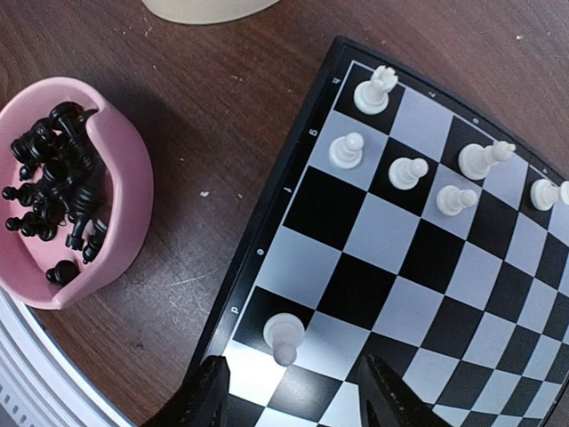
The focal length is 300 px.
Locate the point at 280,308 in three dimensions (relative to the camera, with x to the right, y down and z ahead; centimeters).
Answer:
(-0.4, 4.7, 14.2)

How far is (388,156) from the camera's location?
14.5 centimetres

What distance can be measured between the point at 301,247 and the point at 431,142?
3.47 inches

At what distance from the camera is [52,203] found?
137 millimetres

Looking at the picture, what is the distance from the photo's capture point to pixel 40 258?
5.74 inches

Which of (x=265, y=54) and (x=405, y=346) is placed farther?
(x=265, y=54)

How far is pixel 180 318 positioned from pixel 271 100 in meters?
0.13

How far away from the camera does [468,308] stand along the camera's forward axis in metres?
0.14

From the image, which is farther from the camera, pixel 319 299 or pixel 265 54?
pixel 265 54

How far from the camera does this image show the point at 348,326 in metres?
0.14

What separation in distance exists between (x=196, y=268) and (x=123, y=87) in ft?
0.40

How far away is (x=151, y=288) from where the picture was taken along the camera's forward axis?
0.515 feet

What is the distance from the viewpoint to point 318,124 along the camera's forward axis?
14.5 cm

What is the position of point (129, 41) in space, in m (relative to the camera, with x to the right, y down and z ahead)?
(-0.108, -0.114, 0.162)

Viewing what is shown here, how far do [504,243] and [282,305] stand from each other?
0.433ft

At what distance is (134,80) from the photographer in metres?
0.16

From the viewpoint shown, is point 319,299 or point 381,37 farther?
point 381,37
